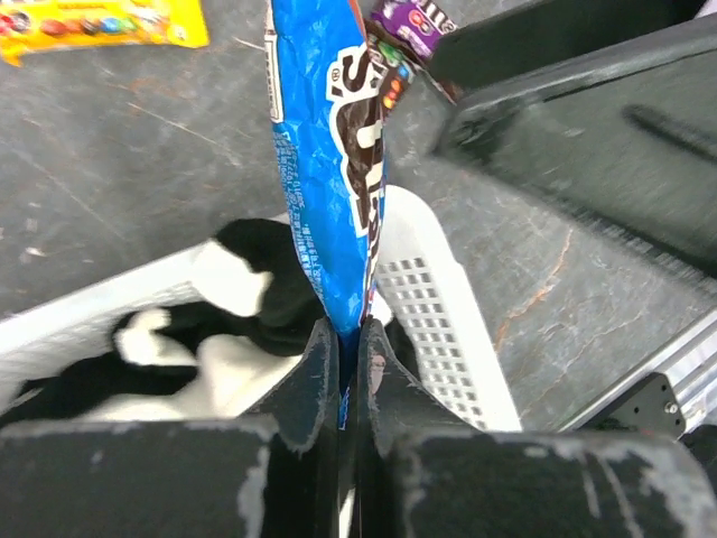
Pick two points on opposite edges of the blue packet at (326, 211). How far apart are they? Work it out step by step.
Physical size: about 2.3 cm
Edge pixels: (289, 214), (384, 207)
Size in the image = sqrt((384 - 289)^2 + (214 - 207)^2) = 95 px
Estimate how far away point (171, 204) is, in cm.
33.8
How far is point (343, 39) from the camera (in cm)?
9.8
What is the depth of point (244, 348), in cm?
28.6
